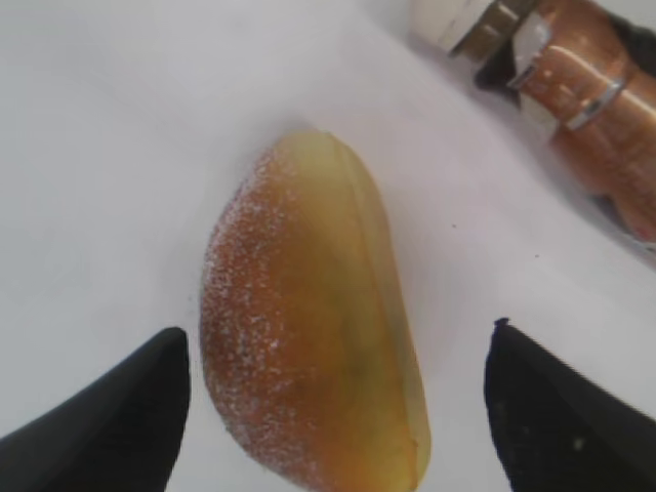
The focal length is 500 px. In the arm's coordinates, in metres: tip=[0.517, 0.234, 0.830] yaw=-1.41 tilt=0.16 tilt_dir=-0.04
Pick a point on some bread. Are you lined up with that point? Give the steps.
Bread: at (313, 327)
Spot straight below the gripper: (336, 348)
Gap right in the picture ~ -0.006 m
Gap up in the picture ~ 0.005 m
Picture right, in the arm's axes = (cos(yaw), sin(yaw)) = (cos(-1.41), sin(-1.41)) = (0.160, -0.987)
Picture up, in the arm's axes = (-sin(yaw), cos(yaw)) = (0.987, 0.160)
Move = gap right * picture right + gap up * picture up = -0.006 * (0.160, -0.987) + 0.005 * (0.987, 0.160) = (0.004, 0.007) m
Target = tip + move = (0.517, 0.234) + (0.004, 0.007) = (0.521, 0.241) m
Length of the move = sqrt(0.004**2 + 0.007**2) = 0.008 m
Lined up (within 0.02 m)? 0.008 < 0.02, so yes
